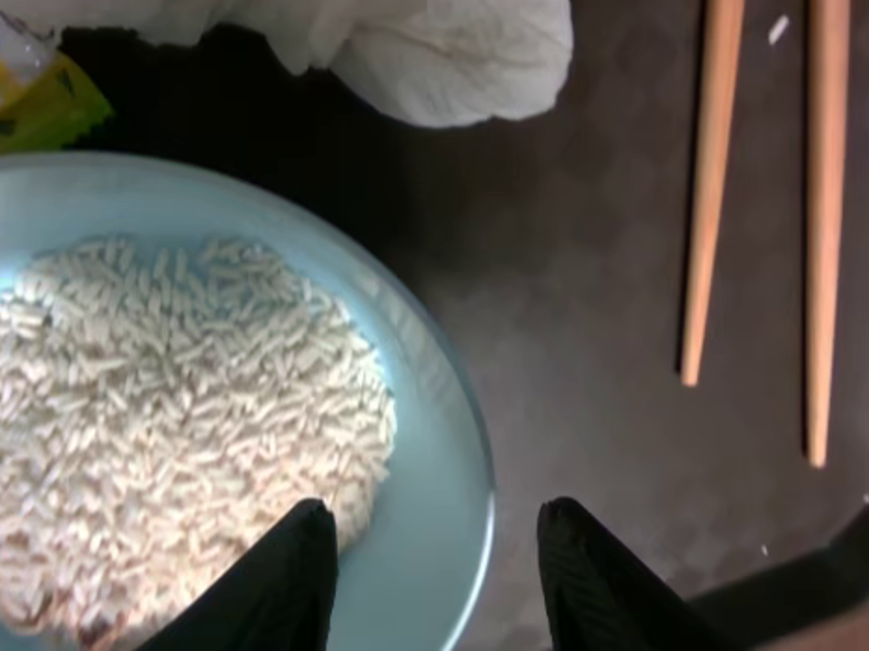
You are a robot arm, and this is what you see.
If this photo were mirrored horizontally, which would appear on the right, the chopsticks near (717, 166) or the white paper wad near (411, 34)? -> The white paper wad.
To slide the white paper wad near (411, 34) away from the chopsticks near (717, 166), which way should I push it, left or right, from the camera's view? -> Left.
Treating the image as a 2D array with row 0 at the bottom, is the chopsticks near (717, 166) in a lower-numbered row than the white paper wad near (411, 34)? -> Yes.
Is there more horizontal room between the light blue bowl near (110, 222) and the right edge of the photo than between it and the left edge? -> Yes.
